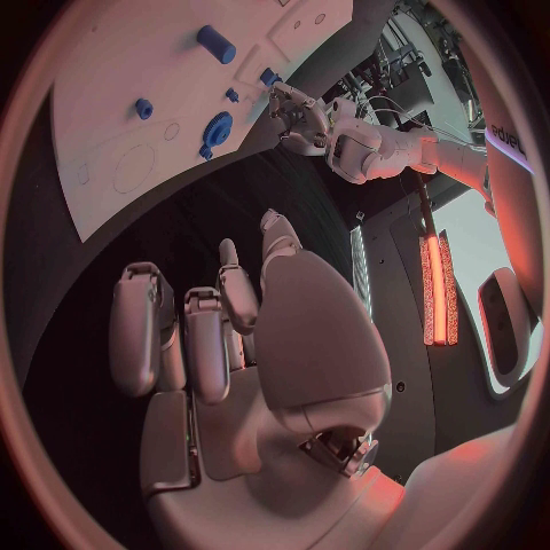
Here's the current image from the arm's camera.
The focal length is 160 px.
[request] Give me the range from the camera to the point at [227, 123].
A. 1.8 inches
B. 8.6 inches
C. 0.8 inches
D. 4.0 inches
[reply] B
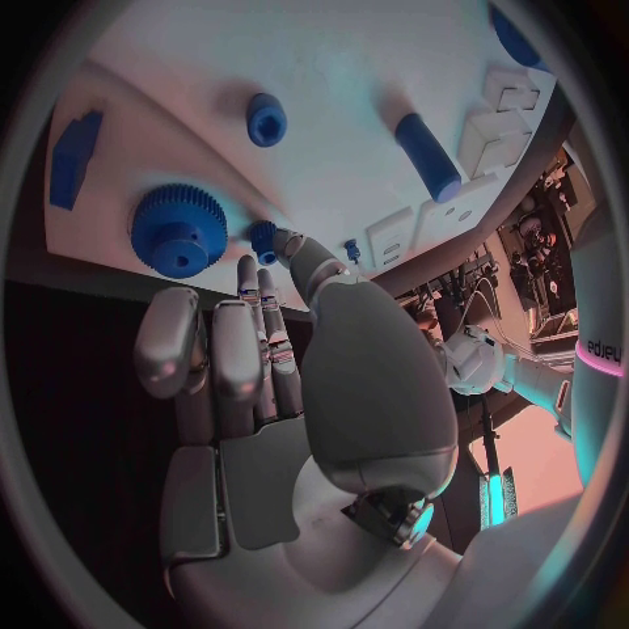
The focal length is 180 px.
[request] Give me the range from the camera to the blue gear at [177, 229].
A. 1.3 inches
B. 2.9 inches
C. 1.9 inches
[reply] B
